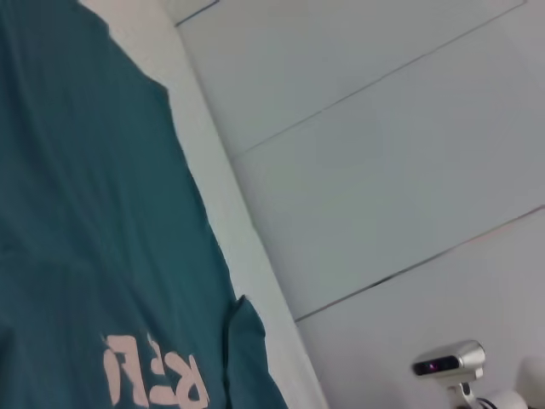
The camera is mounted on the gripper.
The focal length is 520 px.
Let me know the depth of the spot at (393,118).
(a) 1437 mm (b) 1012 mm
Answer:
b
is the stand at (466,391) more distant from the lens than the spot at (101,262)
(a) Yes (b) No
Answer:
a
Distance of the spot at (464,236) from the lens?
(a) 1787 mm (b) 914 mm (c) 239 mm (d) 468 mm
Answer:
b
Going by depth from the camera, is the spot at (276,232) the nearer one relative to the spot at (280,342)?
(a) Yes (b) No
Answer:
b
